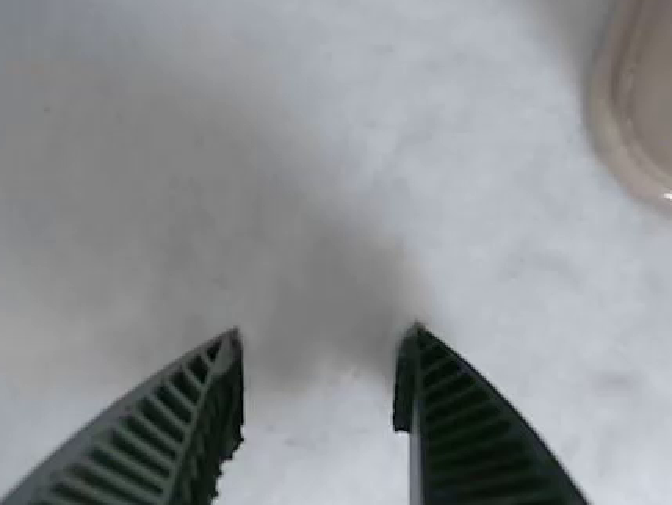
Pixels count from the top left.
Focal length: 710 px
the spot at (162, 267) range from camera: 0.13 m.
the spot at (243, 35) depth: 0.12 m.
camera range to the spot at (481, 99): 0.13 m.
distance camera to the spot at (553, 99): 0.13 m.
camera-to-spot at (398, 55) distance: 0.13 m.
